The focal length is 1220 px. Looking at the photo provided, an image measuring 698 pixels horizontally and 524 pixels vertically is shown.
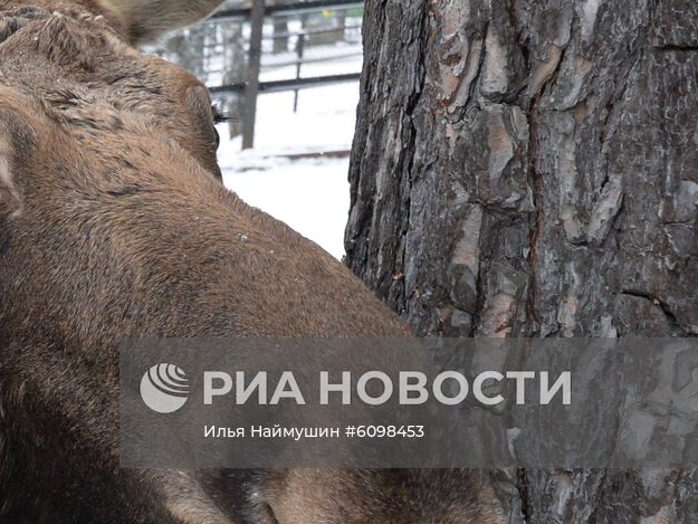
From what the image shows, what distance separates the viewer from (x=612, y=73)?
8.95ft

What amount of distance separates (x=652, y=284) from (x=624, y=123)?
1.19 feet

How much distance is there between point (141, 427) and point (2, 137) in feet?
2.24

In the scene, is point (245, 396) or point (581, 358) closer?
point (245, 396)

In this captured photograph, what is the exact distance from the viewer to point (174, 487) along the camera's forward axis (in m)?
2.47

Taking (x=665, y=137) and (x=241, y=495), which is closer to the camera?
(x=241, y=495)

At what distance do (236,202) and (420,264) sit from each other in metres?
0.68

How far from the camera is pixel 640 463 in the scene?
2816mm

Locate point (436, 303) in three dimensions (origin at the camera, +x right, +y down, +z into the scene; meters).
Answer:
(0.21, 0.10, 3.05)

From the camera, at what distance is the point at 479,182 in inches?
115

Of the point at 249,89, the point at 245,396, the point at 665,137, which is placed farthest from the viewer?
the point at 249,89

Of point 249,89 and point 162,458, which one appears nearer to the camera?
point 162,458

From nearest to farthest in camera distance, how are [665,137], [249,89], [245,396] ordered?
[245,396], [665,137], [249,89]

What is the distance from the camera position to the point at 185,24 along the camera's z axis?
362 cm

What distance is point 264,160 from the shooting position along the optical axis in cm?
1330

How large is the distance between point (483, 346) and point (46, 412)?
1.05m

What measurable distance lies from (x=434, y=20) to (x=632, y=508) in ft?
4.02

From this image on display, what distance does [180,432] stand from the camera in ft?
7.89

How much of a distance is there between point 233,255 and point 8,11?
987 millimetres

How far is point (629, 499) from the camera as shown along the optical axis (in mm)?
2842

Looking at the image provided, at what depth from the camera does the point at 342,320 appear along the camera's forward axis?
2290mm

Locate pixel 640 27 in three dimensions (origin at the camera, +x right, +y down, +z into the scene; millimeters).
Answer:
(624, -506, 2679)

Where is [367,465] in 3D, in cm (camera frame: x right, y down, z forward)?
(3, 36, 216)
